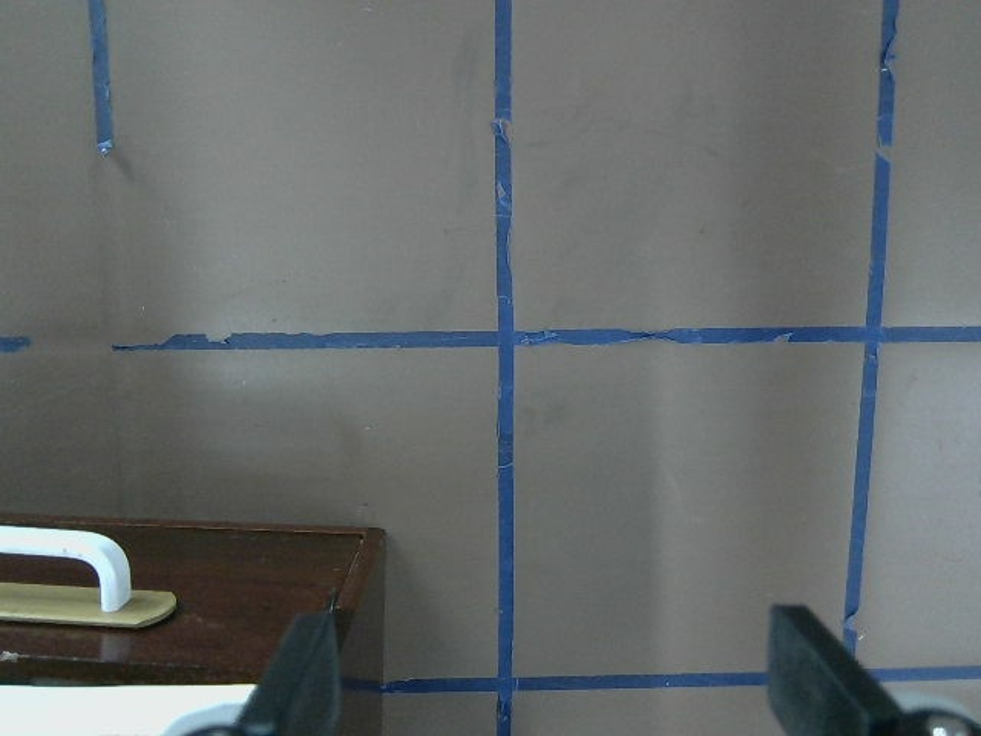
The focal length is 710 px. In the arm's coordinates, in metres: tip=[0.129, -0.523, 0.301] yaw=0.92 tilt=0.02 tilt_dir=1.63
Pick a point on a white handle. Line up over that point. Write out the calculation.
White handle: pixel (89, 548)
Where the gripper would land: (508, 419)
Offset right in the picture: about -0.185 m
Offset up in the picture: about -0.028 m
Picture right, in the arm's axes = (cos(yaw), sin(yaw)) = (cos(0.92), sin(0.92)) = (0.606, 0.796)
Picture up, in the arm's axes = (-sin(yaw), cos(yaw)) = (-0.796, 0.606)
Move = offset right * picture right + offset up * picture up = -0.185 * (0.606, 0.796) + (-0.028) * (-0.796, 0.606) = (-0.090, -0.164) m
Target = tip + move = (0.129, -0.523) + (-0.090, -0.164) = (0.039, -0.687) m
Length of the move = sqrt((-0.090)^2 + (-0.164)^2) = 0.187 m
Lined up before the move (within 0.02 m)? 0.187 >= 0.02, so no
